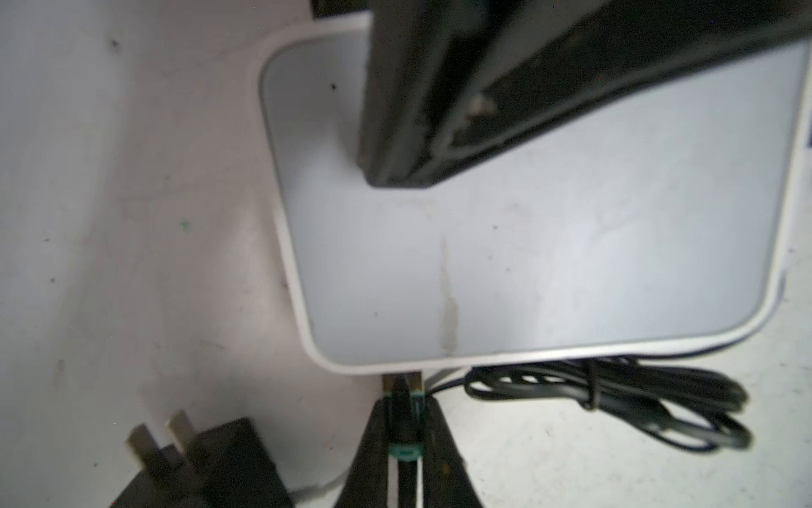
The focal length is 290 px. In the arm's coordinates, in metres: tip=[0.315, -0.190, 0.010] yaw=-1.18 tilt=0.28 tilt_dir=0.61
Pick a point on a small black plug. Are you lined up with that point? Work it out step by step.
Small black plug: at (401, 409)
Where the gripper would land: (401, 413)
Offset right in the image ~ 0.001 m
Offset up in the image ~ 0.009 m
Image right, in the arm's axes = (cos(yaw), sin(yaw)) = (cos(-1.18), sin(-1.18)) = (0.381, -0.925)
Image up, in the arm's axes = (-sin(yaw), cos(yaw)) = (0.925, 0.381)
Move = offset right * image right + offset up * image up = 0.001 * (0.381, -0.925) + 0.009 * (0.925, 0.381) = (0.009, 0.003) m
Goal = tip + move = (0.315, -0.190) + (0.009, 0.003) = (0.324, -0.187) m
Distance to move = sqrt(0.009**2 + 0.003**2) = 0.009 m
Lined up (within 0.02 m)? 0.009 < 0.02, so yes
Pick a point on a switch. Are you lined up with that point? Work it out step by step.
Switch: at (528, 246)
Where the gripper would land: (401, 413)
Offset right in the image ~ 0.030 m
Offset up in the image ~ 0.056 m
Image right, in the arm's axes = (cos(yaw), sin(yaw)) = (cos(-1.18), sin(-1.18)) = (0.381, -0.925)
Image up, in the arm's axes = (-sin(yaw), cos(yaw)) = (0.925, 0.381)
Move = offset right * image right + offset up * image up = 0.030 * (0.381, -0.925) + 0.056 * (0.925, 0.381) = (0.063, -0.006) m
Goal = tip + move = (0.315, -0.190) + (0.063, -0.006) = (0.378, -0.196) m
Distance to move = sqrt(0.063**2 + (-0.006)**2) = 0.063 m
Lined up (within 0.02 m)? 0.063 >= 0.02, so no
